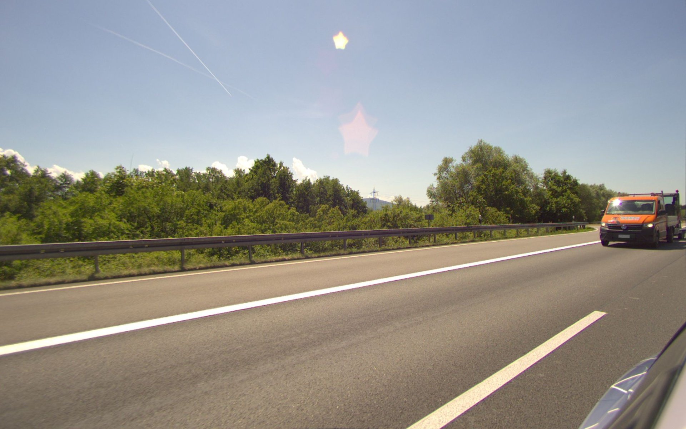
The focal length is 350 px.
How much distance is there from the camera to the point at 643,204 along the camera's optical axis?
17.5m

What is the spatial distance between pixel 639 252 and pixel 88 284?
16.9 meters

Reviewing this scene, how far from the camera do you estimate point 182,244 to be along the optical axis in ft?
30.9

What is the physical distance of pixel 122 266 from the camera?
34.4ft

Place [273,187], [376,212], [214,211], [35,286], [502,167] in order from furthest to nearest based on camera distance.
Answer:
[273,187]
[502,167]
[376,212]
[214,211]
[35,286]

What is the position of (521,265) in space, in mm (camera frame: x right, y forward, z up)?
(5056, 9817, -1451)

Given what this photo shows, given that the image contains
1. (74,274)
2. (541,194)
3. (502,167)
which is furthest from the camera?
(541,194)

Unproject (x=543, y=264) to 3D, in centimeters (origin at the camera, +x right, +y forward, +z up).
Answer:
(567, 982, -145)

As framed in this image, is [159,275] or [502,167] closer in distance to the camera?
[159,275]

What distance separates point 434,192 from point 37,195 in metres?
50.3

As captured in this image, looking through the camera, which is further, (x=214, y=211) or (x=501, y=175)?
(x=501, y=175)

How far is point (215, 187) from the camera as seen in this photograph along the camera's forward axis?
2805 inches

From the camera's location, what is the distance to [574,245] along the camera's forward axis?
1558cm

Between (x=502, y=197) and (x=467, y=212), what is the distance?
16.6 metres

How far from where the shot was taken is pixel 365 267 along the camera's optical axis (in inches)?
375

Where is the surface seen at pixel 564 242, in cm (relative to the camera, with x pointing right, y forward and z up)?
(1066, 1673, -148)

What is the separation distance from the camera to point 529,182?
1537 inches

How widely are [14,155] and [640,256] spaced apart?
10038 cm

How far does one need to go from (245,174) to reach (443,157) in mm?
45237

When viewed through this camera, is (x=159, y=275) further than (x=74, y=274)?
No

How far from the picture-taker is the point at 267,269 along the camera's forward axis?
9297 mm

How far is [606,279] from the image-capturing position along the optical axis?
7.82 m

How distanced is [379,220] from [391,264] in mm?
12183
